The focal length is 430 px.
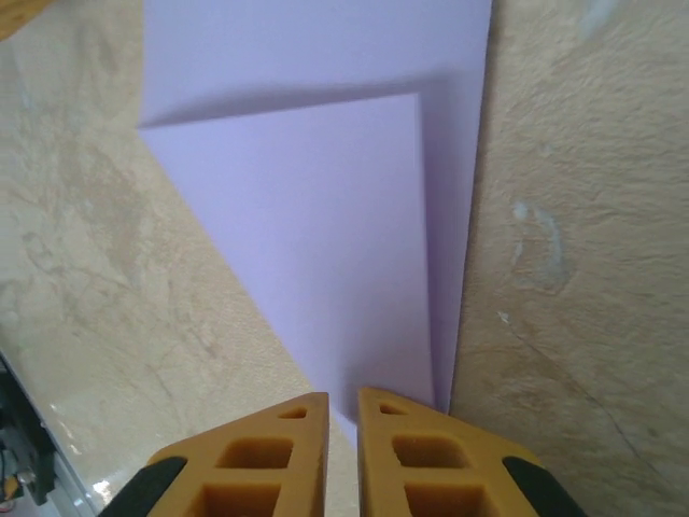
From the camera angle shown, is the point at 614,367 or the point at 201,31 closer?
the point at 614,367

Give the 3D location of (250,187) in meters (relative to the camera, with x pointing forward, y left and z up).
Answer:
(0.102, 0.022, 0.016)

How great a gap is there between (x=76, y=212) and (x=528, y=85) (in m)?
0.182

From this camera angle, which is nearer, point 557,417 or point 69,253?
point 557,417

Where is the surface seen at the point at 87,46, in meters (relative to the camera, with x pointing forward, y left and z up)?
(0.144, 0.087, 0.071)

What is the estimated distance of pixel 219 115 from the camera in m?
0.105

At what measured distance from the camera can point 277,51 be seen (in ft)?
0.294

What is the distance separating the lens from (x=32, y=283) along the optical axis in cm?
23.9

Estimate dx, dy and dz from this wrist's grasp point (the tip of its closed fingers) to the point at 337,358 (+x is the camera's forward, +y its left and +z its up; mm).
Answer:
(2, 2, 11)

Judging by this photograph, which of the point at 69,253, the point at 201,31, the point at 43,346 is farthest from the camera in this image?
the point at 43,346

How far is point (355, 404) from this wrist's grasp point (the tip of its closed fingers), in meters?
0.003

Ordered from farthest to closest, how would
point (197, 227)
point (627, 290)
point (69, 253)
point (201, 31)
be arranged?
point (69, 253) > point (197, 227) > point (201, 31) > point (627, 290)

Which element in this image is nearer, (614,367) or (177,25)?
(614,367)

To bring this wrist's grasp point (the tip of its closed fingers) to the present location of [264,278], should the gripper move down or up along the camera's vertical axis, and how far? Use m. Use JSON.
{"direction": "up", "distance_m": 0.028}

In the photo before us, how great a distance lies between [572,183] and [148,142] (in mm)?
120

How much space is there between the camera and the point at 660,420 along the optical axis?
62 mm

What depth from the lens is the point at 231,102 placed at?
0.333 feet

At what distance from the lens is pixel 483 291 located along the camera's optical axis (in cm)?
7.5

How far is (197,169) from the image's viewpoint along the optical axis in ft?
0.380

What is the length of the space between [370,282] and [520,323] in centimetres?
2.8

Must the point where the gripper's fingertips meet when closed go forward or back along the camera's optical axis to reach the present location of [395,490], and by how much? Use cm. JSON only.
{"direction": "back", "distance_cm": 3.8}

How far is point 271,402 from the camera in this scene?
4.77 inches

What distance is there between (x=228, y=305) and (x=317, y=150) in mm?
59

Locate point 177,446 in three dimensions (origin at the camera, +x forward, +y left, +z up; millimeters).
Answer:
(68, 27, -31)

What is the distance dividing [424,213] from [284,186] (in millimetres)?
34

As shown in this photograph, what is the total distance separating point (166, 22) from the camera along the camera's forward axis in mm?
113

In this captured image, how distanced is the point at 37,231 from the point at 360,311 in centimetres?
20.7
